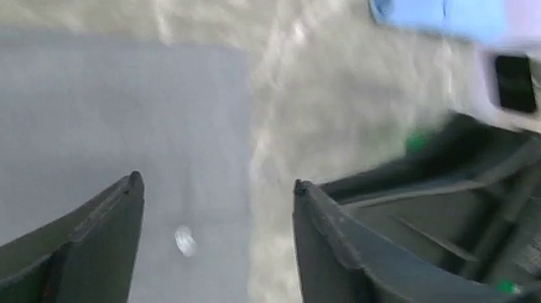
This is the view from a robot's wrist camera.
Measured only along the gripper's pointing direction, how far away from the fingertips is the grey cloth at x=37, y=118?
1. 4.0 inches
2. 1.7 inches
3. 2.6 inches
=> 1.
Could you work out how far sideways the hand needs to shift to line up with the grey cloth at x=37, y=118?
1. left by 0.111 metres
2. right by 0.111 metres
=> 1.
